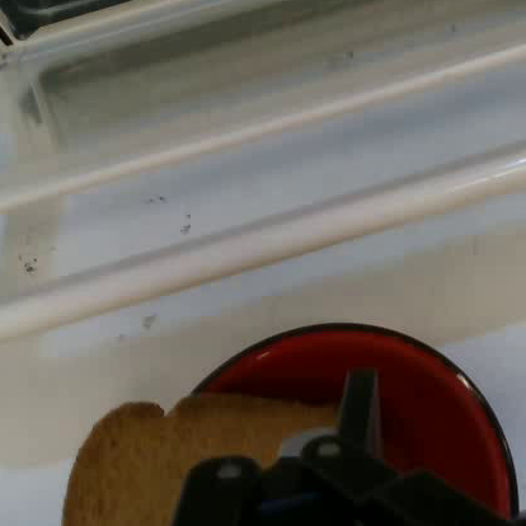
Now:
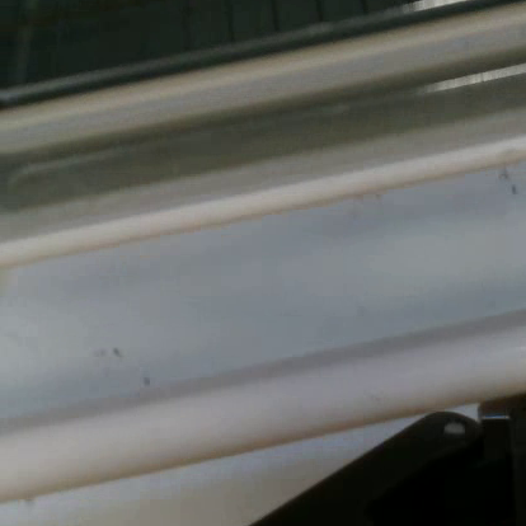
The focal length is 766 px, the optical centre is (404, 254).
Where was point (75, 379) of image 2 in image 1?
[133, 220]
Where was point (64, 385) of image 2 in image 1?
[126, 225]
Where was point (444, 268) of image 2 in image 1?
[403, 118]
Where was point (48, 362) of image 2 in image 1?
[110, 211]
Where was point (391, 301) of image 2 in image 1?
[366, 145]
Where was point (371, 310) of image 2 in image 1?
[351, 152]
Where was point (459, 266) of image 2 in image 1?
[415, 115]
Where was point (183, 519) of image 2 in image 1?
[231, 301]
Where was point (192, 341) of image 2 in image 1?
[218, 186]
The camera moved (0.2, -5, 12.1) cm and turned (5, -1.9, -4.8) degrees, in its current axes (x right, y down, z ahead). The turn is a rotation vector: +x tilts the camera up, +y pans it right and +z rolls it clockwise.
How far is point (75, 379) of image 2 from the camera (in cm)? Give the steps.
In image 1: (133, 220)
Lens distortion: small
With the camera's turn undone = (133, 220) rotated by (-5, 1.9, 4.8) degrees = (163, 266)
Disparity in y = 266 − 379 = -113 px
Pixels from centre = 266 − 254 = 12 px
Depth = (focal length × move down − pixels from centre × move ahead) / disparity = (766 × (-5) − 12 × 12.1) / (-113) = (-3830 − 145.2) / (-113) = -3975.2 / (-113) = 35.2 cm
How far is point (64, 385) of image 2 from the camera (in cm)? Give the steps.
In image 1: (126, 225)
Lens distortion: small
With the camera's turn undone = (126, 225) rotated by (-5, 1.9, 4.8) degrees = (155, 270)
Disparity in y = 270 − 385 = -115 px
Pixels from centre = 270 − 254 = 16 px
Depth = (focal length × move down − pixels from centre × move ahead) / disparity = (766 × (-5) − 16 × 12.1) / (-115) = (-3830 − 193.6) / (-115) = -4023.6 / (-115) = 35.0 cm
